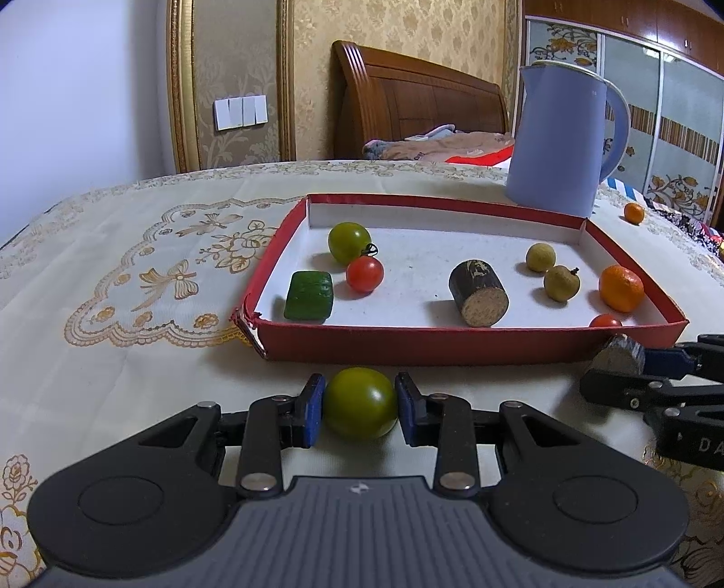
(1) Horizontal direction for moving the pale blue plastic jug located at (556, 172) to the green cucumber chunk located at (310, 296)? (left/right)
Solution: left
(2) Where the round olive-green tomato located at (360, 399) currently is, that's where the pale blue plastic jug located at (556, 172) should go; what's the move in the camera's left/right, up/down and forward/back directions? Answer in inches. Positive means right and up and forward.
Solution: (-11.0, -8.7, -10.4)
(3) Is the red cherry tomato located at (365, 272) too wide to go between the gripper's fingers at their full opening of 0.6 inches? Write 1 for yes and 0 for no.
Solution: 1
(4) In terms of distance from the camera, is the round olive-green tomato located at (360, 399) closer or farther than the red cherry tomato located at (365, 272)?
Solution: closer
(5) vertically in the picture, does the pale blue plastic jug located at (556, 172) go down or up to reach the green cucumber chunk located at (310, 296)?
Solution: down
(6) For the pale blue plastic jug located at (556, 172) to end up at the red cherry tomato located at (365, 272), does it shift right or left?
Solution: left
